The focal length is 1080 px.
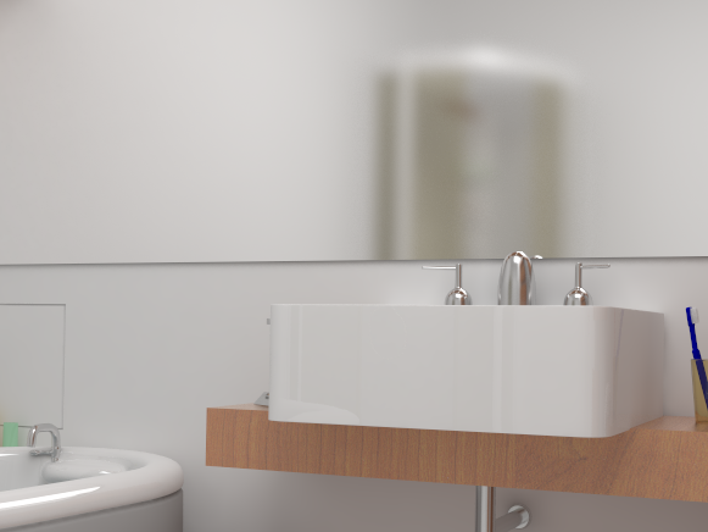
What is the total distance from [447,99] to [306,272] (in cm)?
54

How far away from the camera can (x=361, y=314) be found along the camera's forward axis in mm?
1946

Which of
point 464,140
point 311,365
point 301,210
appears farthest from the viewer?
point 301,210

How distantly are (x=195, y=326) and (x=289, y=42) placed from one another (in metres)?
0.74

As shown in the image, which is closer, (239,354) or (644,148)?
(644,148)

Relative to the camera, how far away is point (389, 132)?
100 inches

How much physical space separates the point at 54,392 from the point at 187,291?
19.6 inches

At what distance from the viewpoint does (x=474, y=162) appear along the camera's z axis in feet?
8.01

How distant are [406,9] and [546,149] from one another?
1.60 feet

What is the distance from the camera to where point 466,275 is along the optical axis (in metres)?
2.44

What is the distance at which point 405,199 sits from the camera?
2513mm

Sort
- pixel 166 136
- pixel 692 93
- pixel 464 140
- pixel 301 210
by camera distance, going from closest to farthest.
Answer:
pixel 692 93 < pixel 464 140 < pixel 301 210 < pixel 166 136

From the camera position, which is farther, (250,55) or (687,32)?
(250,55)

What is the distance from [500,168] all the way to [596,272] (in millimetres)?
321

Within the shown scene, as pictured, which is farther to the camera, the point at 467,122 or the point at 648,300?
the point at 467,122

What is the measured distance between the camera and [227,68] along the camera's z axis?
275 centimetres

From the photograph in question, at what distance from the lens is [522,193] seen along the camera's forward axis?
2388mm

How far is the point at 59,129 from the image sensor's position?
2979 millimetres

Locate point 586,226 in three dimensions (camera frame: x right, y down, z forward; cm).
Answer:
(50, -9, 232)

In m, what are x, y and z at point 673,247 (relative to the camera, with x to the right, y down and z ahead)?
(0.67, -0.04, 2.23)

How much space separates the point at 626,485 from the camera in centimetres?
190

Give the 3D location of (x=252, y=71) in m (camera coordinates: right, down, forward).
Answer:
(-0.25, -0.48, 2.72)

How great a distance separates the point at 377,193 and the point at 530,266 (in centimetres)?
45
